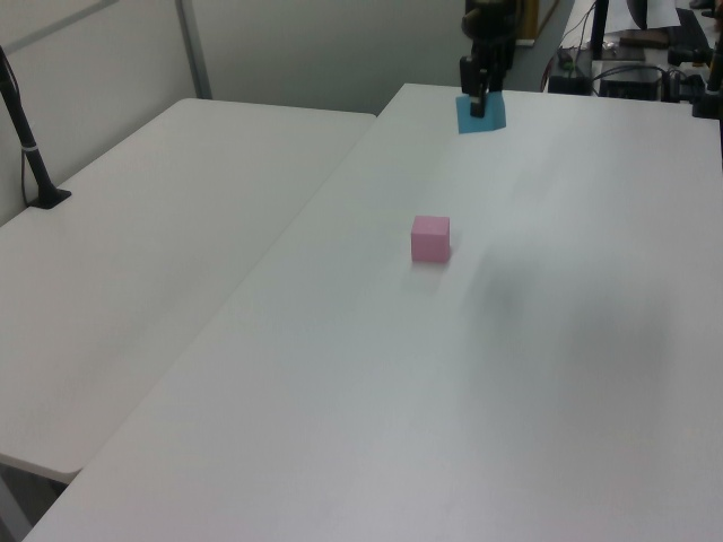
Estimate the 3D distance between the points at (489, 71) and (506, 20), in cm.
7.7
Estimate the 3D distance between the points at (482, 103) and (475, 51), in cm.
8.3
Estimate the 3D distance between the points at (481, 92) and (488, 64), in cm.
4.1
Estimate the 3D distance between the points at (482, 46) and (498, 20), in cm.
4.3
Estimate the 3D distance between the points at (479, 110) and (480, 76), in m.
0.05
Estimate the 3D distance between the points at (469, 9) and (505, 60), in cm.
11.3
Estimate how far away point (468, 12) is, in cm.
100.4
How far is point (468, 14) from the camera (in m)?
1.00
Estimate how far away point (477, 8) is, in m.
0.99
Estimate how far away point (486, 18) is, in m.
0.99
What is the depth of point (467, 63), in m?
1.01
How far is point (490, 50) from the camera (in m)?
1.03
